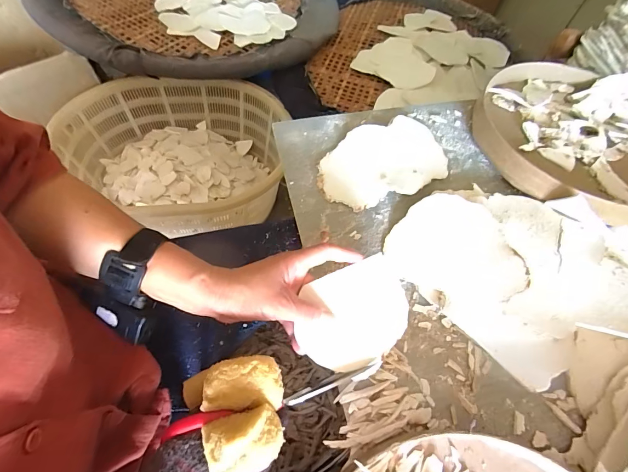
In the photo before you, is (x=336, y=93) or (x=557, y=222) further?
(x=336, y=93)

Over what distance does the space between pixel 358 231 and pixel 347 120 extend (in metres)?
0.20

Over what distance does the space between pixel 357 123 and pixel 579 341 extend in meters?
0.39

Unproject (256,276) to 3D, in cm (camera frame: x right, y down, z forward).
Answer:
(-5.1, 3.6, 30.2)

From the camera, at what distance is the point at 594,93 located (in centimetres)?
54.7

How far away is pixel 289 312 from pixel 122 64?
0.86 m

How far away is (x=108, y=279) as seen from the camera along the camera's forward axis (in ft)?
0.93

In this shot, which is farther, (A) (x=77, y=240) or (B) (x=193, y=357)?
(B) (x=193, y=357)

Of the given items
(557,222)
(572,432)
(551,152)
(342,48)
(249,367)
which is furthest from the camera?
(342,48)

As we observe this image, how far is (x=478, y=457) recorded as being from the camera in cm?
30.9

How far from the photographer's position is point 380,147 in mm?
480

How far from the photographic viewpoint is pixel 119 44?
0.90m

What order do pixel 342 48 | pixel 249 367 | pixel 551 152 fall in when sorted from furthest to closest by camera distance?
pixel 342 48 → pixel 551 152 → pixel 249 367

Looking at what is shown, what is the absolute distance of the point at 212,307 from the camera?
29.3 cm

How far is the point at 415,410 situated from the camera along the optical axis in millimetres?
333

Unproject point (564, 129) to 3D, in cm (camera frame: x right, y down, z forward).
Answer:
(36.6, -15.5, 50.0)

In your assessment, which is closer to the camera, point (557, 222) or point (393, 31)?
point (557, 222)

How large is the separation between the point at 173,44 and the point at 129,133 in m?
0.29

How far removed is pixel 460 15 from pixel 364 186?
1.12 meters

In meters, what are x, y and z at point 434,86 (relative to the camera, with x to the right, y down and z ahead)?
(0.316, -0.390, 0.893)

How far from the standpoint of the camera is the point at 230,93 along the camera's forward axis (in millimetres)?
1003

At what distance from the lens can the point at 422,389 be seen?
345 mm

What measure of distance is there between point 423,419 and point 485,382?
79mm
